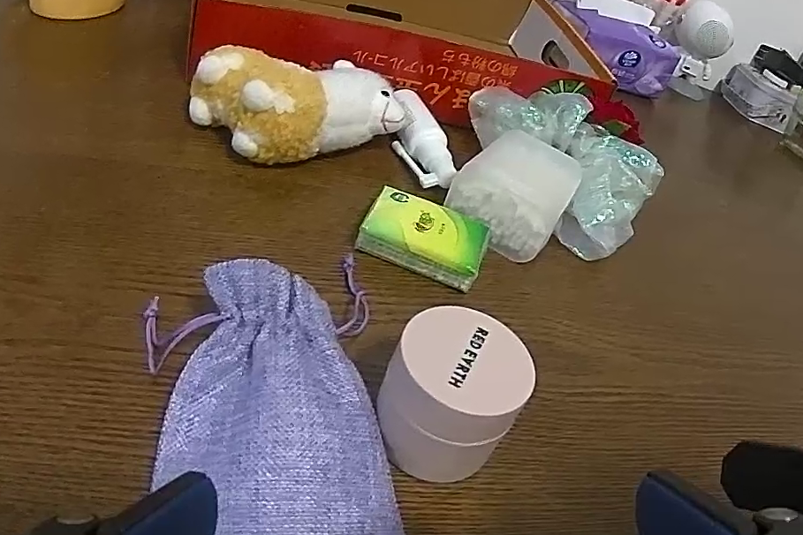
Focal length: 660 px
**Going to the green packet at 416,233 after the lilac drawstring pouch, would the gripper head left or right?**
right

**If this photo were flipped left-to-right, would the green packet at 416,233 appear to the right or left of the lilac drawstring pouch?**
left

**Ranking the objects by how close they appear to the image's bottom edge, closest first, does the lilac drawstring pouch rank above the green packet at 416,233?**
yes

